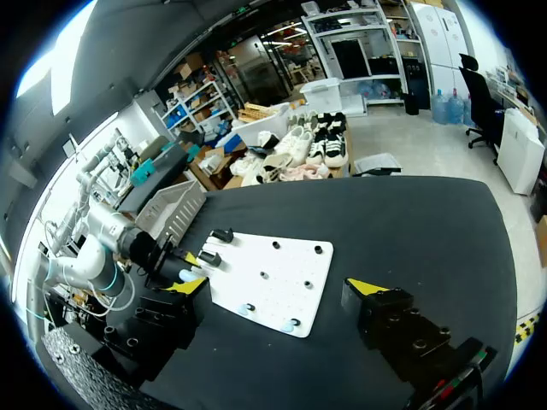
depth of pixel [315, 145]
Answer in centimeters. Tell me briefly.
From the lens, pixel [315, 145] is about 87 cm away.
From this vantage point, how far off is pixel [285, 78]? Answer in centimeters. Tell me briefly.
The camera sees pixel [285, 78] at a depth of 398 cm.
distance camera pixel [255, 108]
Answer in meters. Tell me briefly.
From where the picture was taken, pixel [255, 108] is about 1.23 m away.
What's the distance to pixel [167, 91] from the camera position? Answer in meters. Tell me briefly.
The camera sees pixel [167, 91] at a depth of 3.28 m.
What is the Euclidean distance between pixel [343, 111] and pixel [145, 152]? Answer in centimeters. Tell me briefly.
Pixel [343, 111] and pixel [145, 152] sit about 337 cm from each other.
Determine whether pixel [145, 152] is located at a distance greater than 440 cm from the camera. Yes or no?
No
